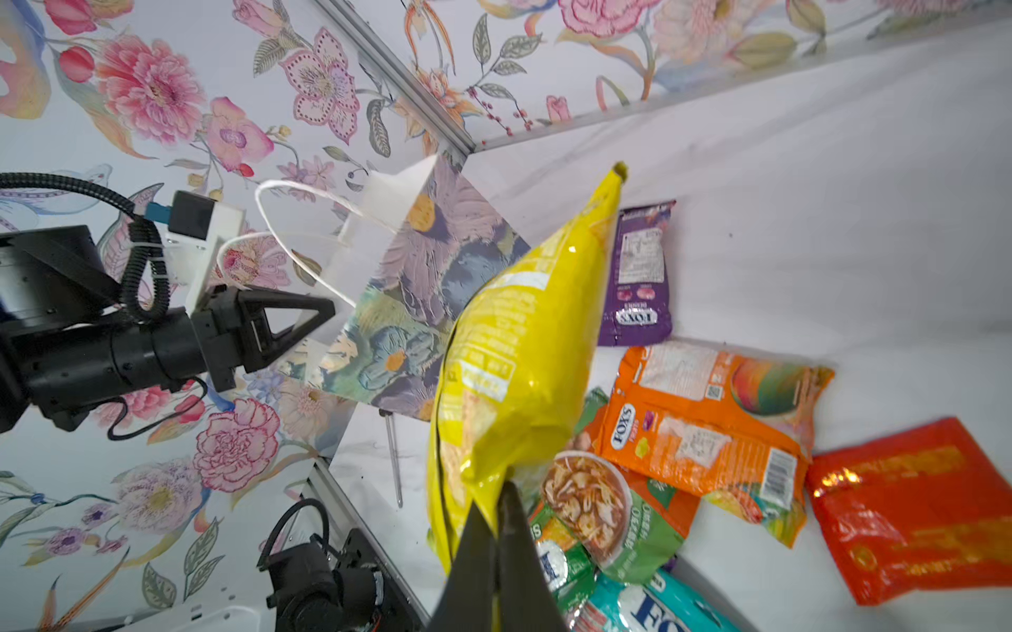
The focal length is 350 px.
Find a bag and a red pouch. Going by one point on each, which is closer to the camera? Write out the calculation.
Bag: at (708, 420), depth ≈ 29.7 cm
Red pouch: at (912, 496), depth ≈ 22.7 cm
Compare the depths: 22.7 < 29.7
Answer: red pouch
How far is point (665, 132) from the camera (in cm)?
48.9
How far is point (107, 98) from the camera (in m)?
0.487
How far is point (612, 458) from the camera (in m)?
0.344
